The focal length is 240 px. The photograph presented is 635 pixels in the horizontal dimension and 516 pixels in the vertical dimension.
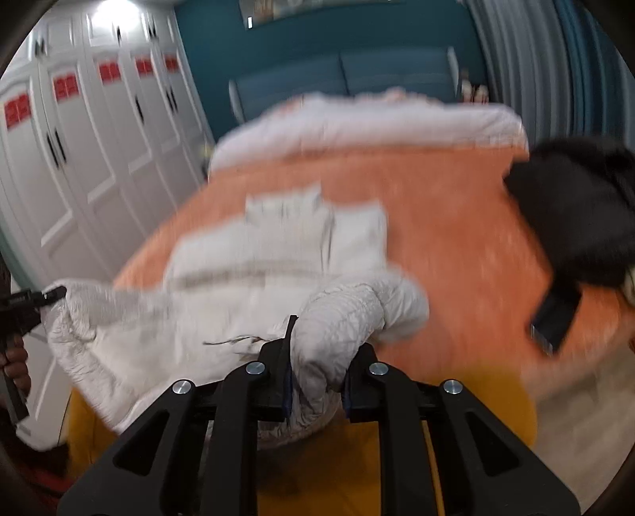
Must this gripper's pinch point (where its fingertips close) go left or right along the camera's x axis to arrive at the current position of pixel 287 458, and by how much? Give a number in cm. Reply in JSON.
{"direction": "left", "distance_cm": 3.5}

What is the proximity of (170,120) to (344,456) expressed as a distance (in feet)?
7.533

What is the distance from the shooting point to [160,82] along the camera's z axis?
1317 mm

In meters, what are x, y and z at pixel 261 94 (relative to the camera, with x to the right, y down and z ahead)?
(-0.464, -1.369, 1.679)

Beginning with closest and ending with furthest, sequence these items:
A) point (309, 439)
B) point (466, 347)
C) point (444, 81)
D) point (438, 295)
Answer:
point (309, 439) < point (466, 347) < point (438, 295) < point (444, 81)

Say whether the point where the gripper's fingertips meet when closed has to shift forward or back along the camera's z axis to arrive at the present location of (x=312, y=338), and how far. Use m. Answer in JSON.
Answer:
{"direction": "back", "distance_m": 0.041}

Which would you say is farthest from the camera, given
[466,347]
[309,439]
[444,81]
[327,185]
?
[444,81]

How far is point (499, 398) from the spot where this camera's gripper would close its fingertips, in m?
0.264

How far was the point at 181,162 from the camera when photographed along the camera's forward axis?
175.6 centimetres

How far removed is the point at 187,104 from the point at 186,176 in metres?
0.743

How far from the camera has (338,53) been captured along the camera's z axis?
56.66 inches

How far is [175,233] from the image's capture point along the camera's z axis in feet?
2.598

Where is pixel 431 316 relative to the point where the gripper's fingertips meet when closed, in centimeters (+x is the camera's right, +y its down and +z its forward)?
(16.5, 4.7, 19.3)

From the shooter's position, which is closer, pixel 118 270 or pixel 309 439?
pixel 309 439

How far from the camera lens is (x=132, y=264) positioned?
0.696m

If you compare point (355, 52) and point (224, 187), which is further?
point (355, 52)

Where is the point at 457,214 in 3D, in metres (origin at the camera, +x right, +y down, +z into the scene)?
(0.330, -0.104, 0.500)

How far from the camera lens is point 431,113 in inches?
34.43

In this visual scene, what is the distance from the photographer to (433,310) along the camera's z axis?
1.079 ft

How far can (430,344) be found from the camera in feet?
0.944

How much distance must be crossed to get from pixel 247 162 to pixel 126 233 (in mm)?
919

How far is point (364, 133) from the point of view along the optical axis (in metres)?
0.964

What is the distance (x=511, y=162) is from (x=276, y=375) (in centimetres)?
109.1

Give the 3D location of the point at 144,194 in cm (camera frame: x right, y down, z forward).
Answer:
(-120.8, -44.7, 136.6)

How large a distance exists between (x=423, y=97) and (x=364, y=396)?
2.020 m

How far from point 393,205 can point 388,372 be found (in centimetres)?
56.9
